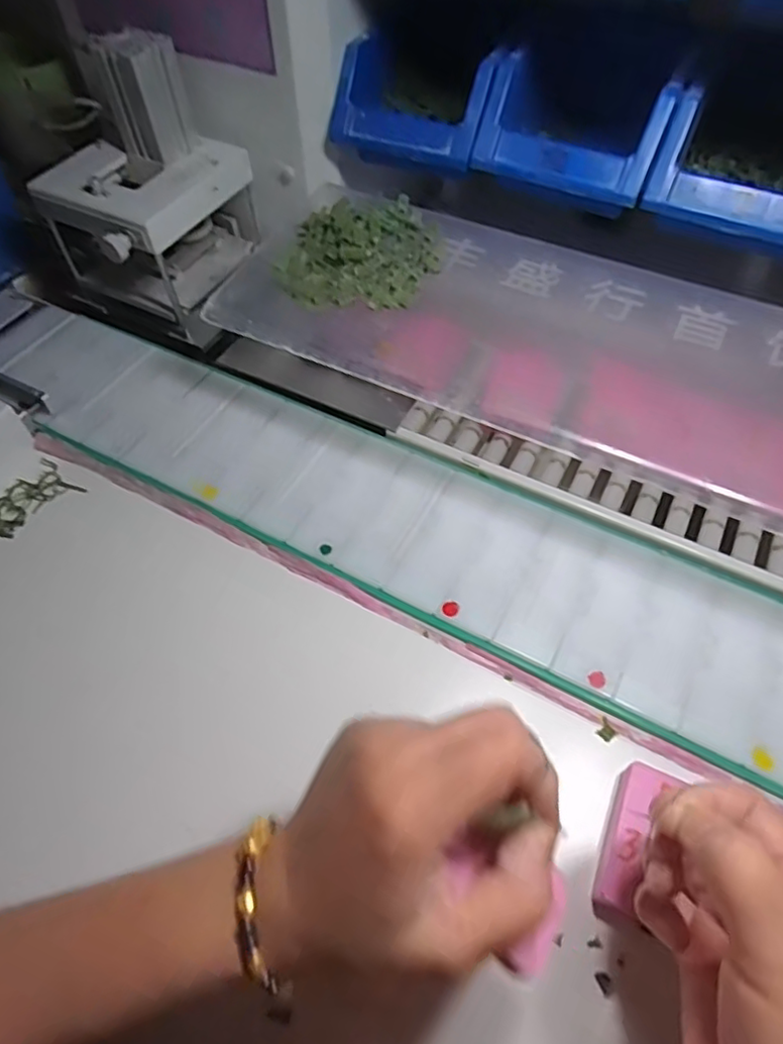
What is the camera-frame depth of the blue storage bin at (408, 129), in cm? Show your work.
Edges: (336, 91), (481, 116)
Real size across the line of sight: about 11.7 cm
Size in the image = sqrt((481 - 336)^2 + (116 - 91)^2) = 147 px
Focal length: about 620 px
Distance = focal length * real size / size in the image = 620 * 11.7 / 147 = 49.3 cm
